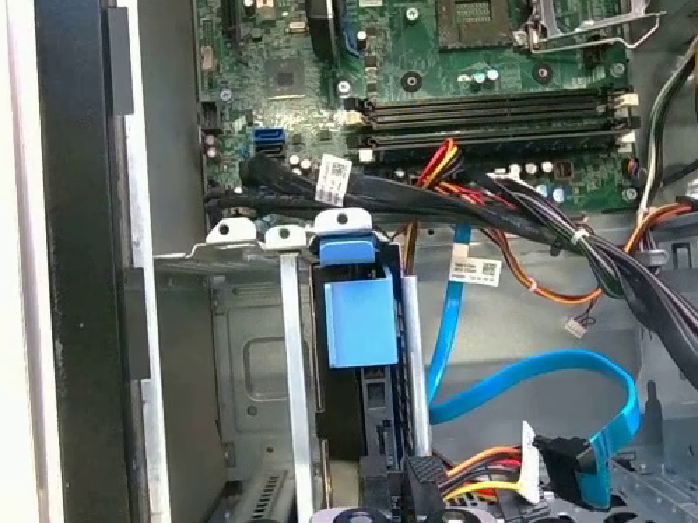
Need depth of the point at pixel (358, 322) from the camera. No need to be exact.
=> 7 inches
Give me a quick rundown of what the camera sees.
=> It's a view into an open computer case, with a circuit board at the top and a metal drive bay below. A bundle of dark cables crosses the middle, and a flat ribbon-like cable loops through the lower right. The gripper is just visible along the bottom edge.
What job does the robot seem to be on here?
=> Working inside an open computer
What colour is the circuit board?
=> Green
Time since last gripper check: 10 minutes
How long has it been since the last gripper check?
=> It has been 10 minutes since the last gripper check.
